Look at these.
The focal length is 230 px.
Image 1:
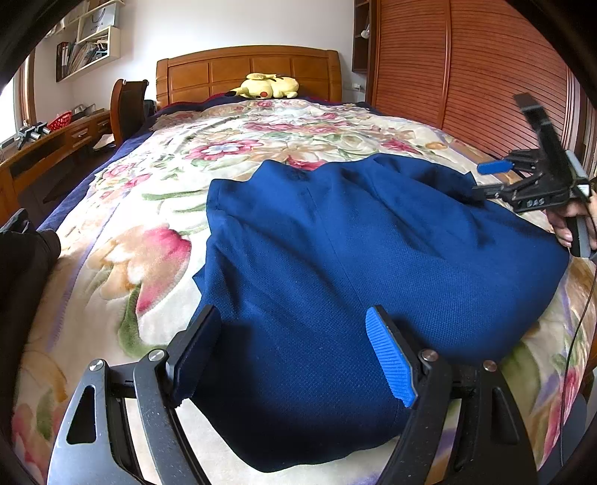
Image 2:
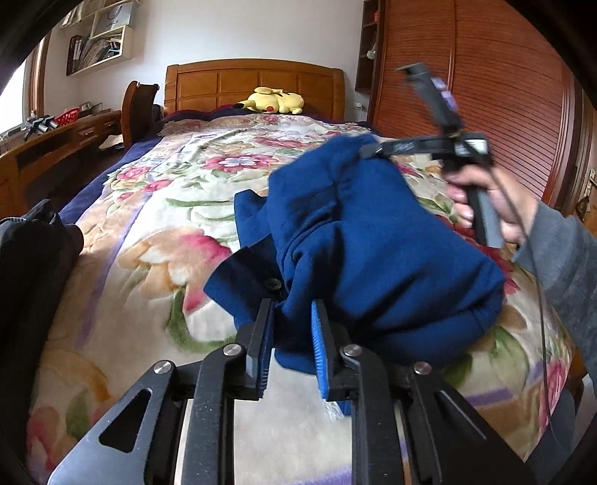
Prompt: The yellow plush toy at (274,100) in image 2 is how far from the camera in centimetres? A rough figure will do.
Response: 130 centimeters

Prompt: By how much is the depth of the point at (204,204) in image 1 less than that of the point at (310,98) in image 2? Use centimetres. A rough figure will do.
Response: 121 centimeters

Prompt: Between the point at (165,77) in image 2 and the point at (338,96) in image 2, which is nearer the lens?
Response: the point at (165,77) in image 2

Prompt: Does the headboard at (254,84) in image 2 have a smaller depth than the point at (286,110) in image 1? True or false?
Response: false

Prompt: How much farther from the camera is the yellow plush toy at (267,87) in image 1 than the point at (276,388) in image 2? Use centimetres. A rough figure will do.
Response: 106 centimeters

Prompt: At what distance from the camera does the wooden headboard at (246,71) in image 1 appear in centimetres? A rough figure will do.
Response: 126 centimeters

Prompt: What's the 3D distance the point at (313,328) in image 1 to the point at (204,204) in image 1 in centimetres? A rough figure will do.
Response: 26 centimeters

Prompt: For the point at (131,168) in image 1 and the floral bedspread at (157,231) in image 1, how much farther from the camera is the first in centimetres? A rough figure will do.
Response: 21 centimeters

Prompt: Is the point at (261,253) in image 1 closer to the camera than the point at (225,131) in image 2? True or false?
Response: true

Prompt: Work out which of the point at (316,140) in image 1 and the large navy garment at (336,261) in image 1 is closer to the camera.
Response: the large navy garment at (336,261) in image 1

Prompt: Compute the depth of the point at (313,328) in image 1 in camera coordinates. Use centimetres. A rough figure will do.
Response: 12 centimeters

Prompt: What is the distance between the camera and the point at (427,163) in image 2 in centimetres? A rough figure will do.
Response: 73 centimeters

